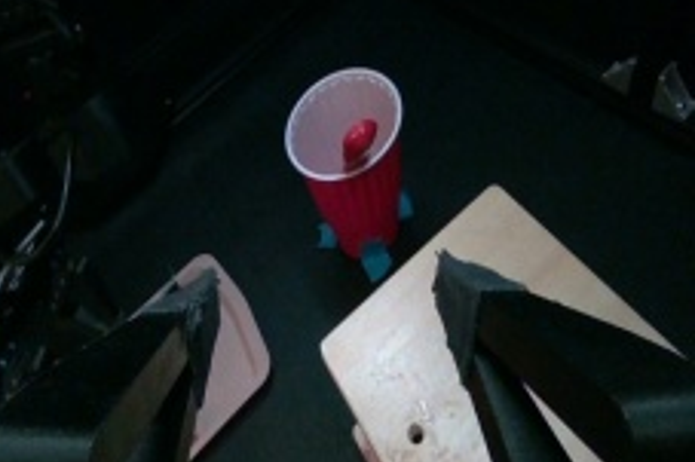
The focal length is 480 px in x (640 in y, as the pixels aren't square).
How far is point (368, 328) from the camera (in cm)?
29.8
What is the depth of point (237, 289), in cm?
48.1
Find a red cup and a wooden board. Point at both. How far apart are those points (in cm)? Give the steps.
Red cup: at (359, 200), depth ≈ 39.4 cm
Wooden board: at (390, 362), depth ≈ 28.3 cm
Gap across the image ≈ 7.6 cm
Depth gap = 39.4 − 28.3 = 11.1 cm
Distance = √(gap across the image² + depth gap²) = √(7.6² + 11.1²) = 13.5 cm
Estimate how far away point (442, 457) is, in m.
0.249
